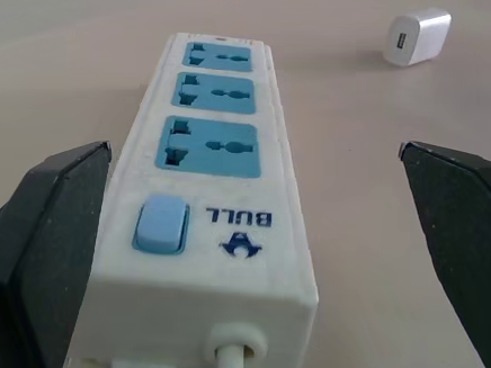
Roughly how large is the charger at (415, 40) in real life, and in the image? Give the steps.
Actual size ≈ 3.8 cm
Opposite edges: (410, 65), (423, 11)
Apparent size = √((423 - 410)² + (65 - 11)²) = 56 px
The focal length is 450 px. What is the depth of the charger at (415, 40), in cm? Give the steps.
Depth = focal length · actual size / apparent size = 450 · 3.8 / 56 = 30.5 cm
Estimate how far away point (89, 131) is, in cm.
21.9
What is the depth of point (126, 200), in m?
0.110
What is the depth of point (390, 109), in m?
0.267
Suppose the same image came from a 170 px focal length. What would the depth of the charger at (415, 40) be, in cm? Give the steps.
Depth = focal length · actual size / apparent size = 170 · 3.8 / 56 = 11.5 cm
